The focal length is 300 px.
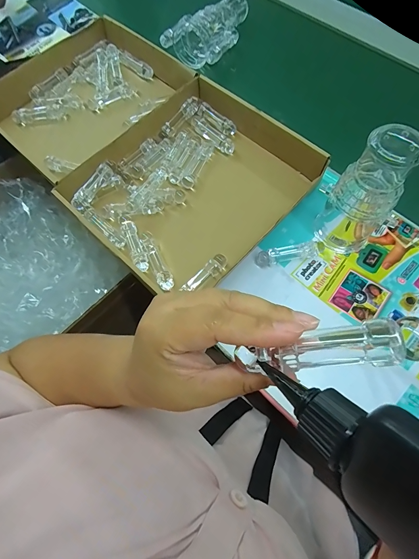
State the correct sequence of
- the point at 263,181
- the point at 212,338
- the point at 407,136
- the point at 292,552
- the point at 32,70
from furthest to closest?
the point at 32,70
the point at 263,181
the point at 407,136
the point at 292,552
the point at 212,338

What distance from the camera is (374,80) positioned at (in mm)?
546

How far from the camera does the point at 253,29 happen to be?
0.638 metres

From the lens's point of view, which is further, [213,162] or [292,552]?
[213,162]

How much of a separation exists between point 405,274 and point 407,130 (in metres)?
0.202

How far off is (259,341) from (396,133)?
29.3 centimetres

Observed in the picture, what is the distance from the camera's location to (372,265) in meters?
0.431

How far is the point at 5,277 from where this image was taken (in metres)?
0.586

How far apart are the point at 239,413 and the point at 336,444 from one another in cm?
33.2

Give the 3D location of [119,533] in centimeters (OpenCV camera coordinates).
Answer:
(-5.5, 15.5, 18.6)

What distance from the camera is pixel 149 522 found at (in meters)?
0.199

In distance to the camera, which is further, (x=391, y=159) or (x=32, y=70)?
(x=32, y=70)

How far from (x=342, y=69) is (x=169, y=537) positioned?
28.84 inches

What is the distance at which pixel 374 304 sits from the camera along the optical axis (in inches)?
16.17

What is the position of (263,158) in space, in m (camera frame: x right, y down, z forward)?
(0.092, -0.204, 0.507)

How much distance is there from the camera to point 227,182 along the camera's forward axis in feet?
1.637

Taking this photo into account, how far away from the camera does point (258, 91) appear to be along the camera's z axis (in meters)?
0.610

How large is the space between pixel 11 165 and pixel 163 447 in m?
0.701

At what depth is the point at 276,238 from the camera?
0.454 metres

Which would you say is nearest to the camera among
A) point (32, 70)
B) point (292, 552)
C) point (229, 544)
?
point (229, 544)

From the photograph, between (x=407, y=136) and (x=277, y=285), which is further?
(x=277, y=285)

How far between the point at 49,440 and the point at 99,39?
28.47 inches

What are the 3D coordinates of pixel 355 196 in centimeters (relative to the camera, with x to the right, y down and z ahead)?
(17.1, -9.7, 35.1)
